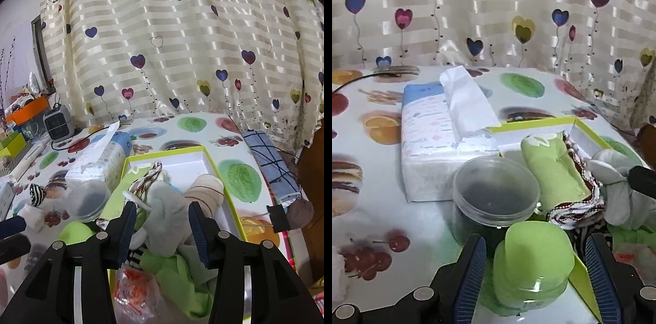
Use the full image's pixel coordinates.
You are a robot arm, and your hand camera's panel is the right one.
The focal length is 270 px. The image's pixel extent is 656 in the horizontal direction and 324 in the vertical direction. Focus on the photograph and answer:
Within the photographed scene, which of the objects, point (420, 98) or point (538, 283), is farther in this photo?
point (420, 98)

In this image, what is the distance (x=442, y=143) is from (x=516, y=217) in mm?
91

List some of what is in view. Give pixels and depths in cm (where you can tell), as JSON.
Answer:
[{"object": "green lidded jar", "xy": [532, 268], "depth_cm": 16.4}, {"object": "tissue pack", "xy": [441, 134], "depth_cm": 24.0}, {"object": "clear round tub", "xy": [495, 191]}]

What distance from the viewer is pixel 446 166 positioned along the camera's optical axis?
23.9cm

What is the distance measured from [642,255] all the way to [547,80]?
442 mm

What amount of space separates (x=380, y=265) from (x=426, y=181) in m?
0.09

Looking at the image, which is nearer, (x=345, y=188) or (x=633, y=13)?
(x=345, y=188)

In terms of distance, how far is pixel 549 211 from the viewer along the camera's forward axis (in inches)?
8.13

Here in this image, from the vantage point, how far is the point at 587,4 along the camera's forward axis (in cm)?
66.0

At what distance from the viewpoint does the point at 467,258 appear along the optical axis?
0.10 metres

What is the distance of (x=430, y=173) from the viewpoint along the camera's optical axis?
0.24 m

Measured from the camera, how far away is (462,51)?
66.0 cm

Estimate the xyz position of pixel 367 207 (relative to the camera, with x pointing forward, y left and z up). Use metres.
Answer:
(0.249, 0.127, -0.043)

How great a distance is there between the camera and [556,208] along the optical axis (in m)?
0.20

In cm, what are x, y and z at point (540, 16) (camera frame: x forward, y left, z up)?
(62.9, -10.8, 37.5)

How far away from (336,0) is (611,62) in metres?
0.80

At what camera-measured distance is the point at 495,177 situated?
0.22 metres

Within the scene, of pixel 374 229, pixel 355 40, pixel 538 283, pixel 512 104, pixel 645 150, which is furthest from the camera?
pixel 645 150
